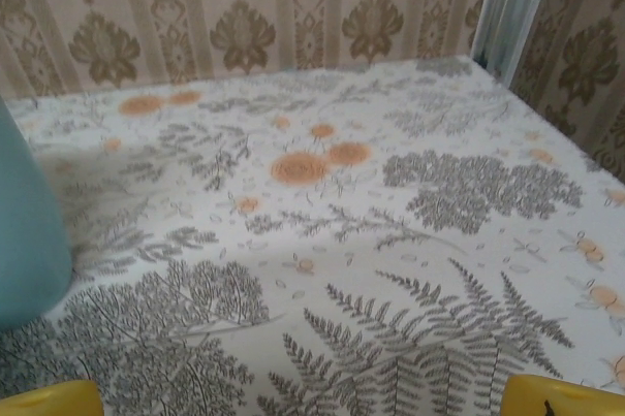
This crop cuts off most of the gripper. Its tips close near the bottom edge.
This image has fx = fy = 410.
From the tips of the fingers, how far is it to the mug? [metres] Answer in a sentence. Right now, the mug is 0.156 m from the gripper tips.
